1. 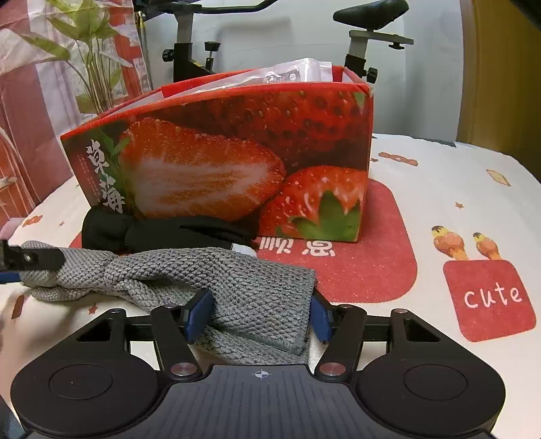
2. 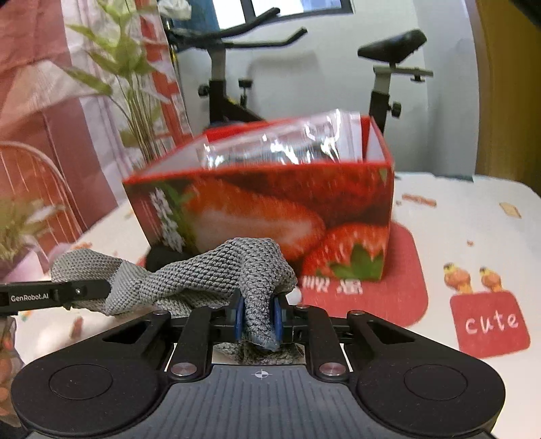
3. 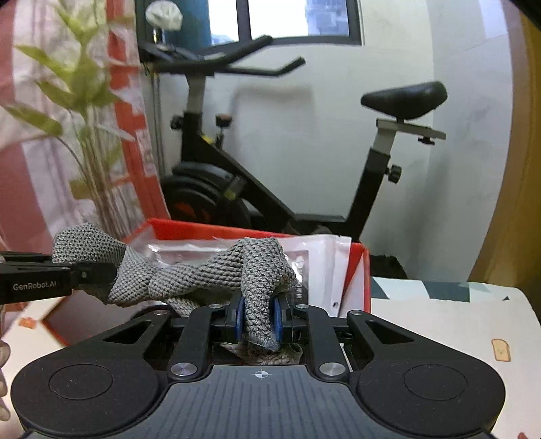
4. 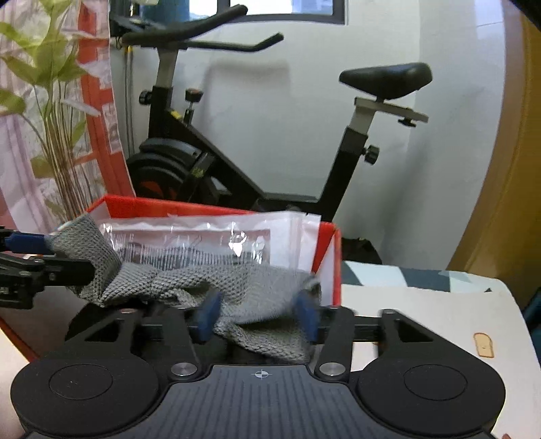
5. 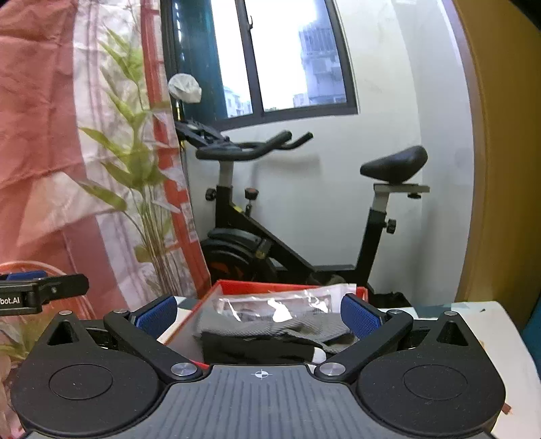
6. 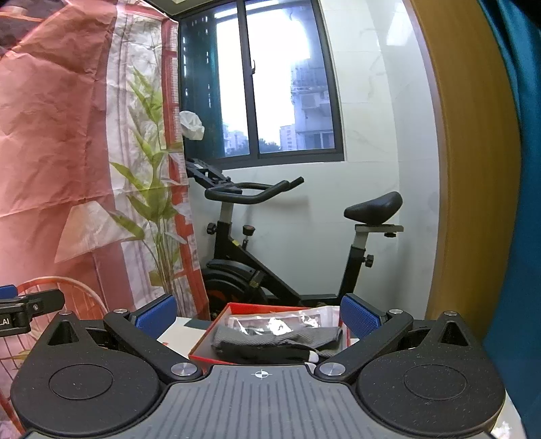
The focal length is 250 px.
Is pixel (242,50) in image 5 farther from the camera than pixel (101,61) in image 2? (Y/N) Y
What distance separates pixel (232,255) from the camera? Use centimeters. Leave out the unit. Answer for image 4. 24.7
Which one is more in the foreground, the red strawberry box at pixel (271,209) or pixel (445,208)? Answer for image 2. red strawberry box at pixel (271,209)
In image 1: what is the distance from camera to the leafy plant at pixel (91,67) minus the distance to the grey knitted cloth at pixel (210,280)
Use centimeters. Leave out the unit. 28.3
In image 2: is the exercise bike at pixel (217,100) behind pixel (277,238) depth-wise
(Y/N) Y
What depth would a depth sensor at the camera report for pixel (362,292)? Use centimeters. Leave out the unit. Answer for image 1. 16.7
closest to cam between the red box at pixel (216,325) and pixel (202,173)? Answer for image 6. red box at pixel (216,325)
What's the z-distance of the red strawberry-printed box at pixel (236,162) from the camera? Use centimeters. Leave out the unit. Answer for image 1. 17.8
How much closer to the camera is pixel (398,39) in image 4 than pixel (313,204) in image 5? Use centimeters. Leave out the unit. 57.7
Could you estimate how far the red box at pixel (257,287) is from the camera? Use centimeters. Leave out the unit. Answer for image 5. 50.2
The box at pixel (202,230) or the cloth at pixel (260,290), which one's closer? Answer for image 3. cloth
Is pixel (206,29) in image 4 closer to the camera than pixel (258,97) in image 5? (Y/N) Y
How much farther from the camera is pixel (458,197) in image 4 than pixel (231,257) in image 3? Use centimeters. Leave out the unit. 27.0
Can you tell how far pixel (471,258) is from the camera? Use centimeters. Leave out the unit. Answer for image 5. 46.0
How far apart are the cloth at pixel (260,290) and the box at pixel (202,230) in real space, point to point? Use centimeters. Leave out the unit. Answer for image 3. 21.0
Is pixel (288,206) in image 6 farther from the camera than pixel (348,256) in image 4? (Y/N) Y
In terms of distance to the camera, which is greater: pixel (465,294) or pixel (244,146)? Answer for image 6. pixel (244,146)
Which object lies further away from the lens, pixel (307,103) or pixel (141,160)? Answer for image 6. pixel (307,103)
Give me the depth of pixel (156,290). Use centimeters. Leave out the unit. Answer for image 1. 16.5
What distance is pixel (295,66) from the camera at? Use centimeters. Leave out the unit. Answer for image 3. 70.9
